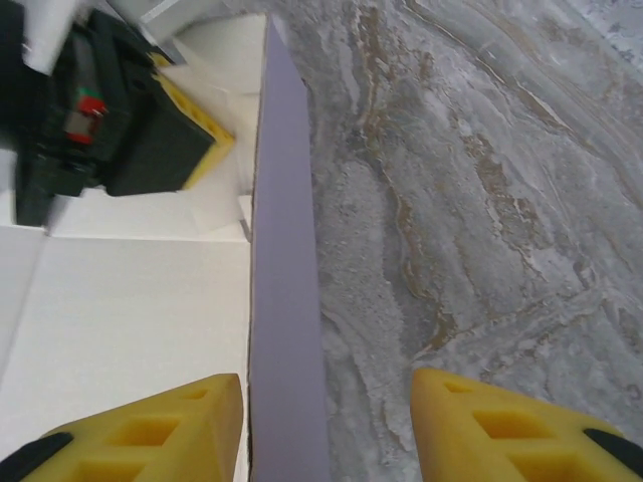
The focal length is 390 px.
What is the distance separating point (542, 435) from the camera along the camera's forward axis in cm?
6.5

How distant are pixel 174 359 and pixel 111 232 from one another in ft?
0.337

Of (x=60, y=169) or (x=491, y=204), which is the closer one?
(x=60, y=169)

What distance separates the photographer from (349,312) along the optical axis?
0.987 ft

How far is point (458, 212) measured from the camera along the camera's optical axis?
1.101 feet

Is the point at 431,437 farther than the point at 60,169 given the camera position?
No

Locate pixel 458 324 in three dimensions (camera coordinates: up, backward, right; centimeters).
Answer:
(-6.7, -31.4, 10.9)

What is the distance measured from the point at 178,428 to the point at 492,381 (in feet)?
0.984

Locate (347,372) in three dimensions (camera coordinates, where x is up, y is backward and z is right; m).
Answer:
(-0.097, -0.291, 0.018)

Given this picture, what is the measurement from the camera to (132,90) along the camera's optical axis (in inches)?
6.15

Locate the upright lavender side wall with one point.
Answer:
(287, 302)

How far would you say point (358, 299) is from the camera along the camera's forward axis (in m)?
0.304

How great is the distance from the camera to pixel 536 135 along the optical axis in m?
0.367

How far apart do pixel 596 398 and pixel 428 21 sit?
36.7 centimetres

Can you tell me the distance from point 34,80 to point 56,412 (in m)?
0.215

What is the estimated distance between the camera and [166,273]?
28.4cm

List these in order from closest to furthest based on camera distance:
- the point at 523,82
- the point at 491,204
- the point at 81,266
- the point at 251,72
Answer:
1. the point at 251,72
2. the point at 81,266
3. the point at 491,204
4. the point at 523,82

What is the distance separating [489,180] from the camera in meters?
0.348
